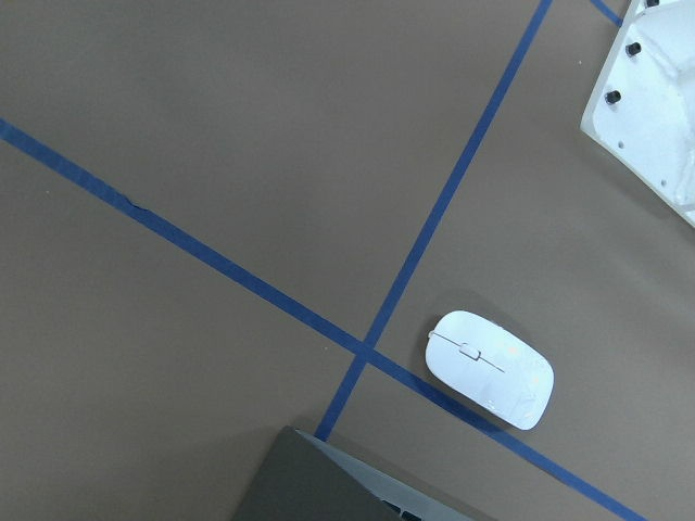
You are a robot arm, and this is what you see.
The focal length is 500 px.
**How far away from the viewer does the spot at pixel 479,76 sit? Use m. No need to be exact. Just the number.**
0.42

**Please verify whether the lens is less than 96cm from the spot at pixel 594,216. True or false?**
true

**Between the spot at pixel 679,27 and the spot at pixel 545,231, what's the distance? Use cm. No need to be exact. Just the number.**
24

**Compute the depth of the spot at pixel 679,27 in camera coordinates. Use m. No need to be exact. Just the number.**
0.46

